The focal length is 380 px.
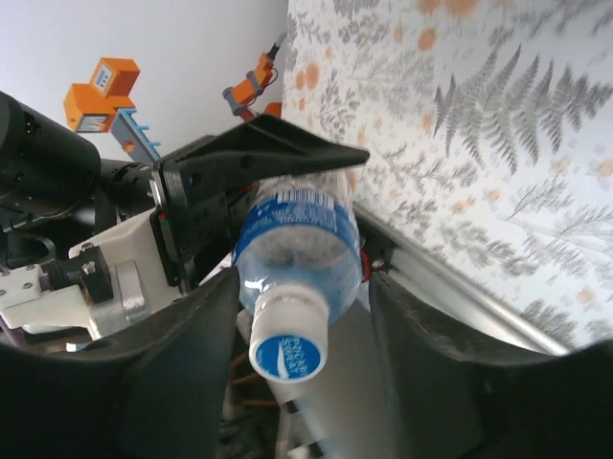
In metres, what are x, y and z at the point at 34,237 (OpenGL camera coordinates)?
(-0.183, -0.006, -0.250)

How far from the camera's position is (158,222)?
0.669ft

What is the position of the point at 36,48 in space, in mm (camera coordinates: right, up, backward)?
(-388, 258, -534)

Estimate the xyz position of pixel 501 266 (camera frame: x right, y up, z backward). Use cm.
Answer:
(17.6, -3.5, -34.1)

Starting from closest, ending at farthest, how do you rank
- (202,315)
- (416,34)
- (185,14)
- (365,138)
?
(202,315), (416,34), (365,138), (185,14)

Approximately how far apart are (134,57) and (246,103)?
20.5 centimetres

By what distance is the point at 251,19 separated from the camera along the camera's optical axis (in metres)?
0.663

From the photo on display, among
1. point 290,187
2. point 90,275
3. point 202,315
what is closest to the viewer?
point 202,315

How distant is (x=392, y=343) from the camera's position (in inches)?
4.21

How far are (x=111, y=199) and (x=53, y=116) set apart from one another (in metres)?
0.454

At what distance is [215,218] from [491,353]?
19.0 cm

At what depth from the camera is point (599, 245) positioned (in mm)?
269

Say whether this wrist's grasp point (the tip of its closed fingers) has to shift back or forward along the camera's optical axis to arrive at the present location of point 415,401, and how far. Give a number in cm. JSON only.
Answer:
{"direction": "back", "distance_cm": 6.4}

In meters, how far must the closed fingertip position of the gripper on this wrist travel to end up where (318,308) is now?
0.014

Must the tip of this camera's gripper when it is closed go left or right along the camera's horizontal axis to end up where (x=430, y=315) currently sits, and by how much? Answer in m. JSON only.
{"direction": "right", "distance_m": 0.033}

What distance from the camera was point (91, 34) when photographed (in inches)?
22.00

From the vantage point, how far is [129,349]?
2.70 inches

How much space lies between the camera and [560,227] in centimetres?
29.0

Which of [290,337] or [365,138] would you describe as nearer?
[290,337]

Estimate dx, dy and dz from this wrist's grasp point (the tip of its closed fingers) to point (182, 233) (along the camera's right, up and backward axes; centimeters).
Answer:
(-6.7, 1.6, -5.7)

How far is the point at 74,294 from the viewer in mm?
158

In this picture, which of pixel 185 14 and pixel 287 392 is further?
pixel 287 392

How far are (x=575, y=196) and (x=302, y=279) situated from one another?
9.36 inches

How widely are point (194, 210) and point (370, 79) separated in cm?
33.9

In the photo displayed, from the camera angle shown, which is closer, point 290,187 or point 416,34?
point 290,187

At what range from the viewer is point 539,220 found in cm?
30.4

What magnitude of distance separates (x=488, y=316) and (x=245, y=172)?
0.283 m
